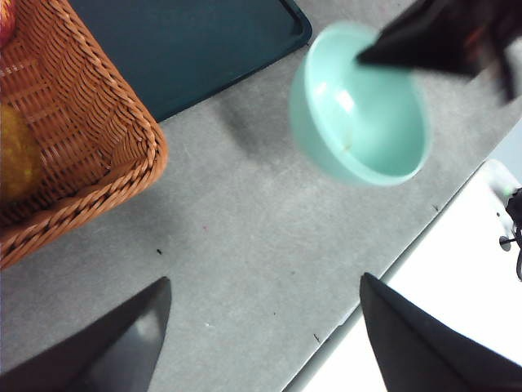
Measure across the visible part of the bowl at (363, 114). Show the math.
Physical span ~ 12.2 cm
Edge pixels: (307, 52), (409, 178)
Span in pixels = sqrt((409 - 307)**2 + (178 - 52)**2) = 162 px
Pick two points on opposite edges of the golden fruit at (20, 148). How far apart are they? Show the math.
Physical span ~ 5.8 cm
Edge pixels: (20, 114), (20, 198)
Span in pixels = 198 - 114 = 84 px
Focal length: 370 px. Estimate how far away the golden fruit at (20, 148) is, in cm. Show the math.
Depth = focal length * physical span / span in pixels = 370 * 5.8 / 84 = 25.5 cm
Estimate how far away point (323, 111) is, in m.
0.346
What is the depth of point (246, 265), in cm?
33.1
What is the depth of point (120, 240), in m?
0.298
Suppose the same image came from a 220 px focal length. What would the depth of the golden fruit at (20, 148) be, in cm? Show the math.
Depth = focal length * physical span / span in pixels = 220 * 5.8 / 84 = 15.2 cm
